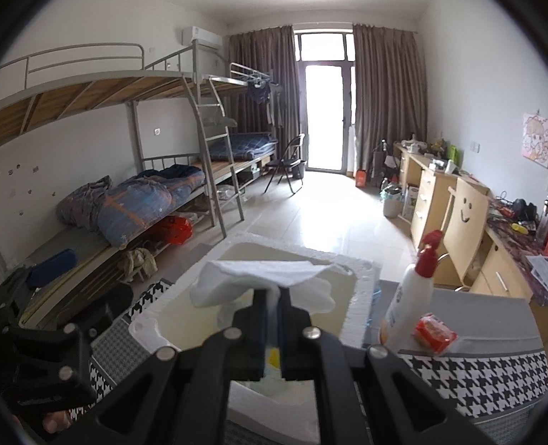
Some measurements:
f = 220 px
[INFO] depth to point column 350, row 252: 175 centimetres
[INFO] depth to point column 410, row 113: 264 centimetres
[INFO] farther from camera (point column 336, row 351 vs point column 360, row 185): Point column 360, row 185
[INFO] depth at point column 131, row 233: 106 centimetres
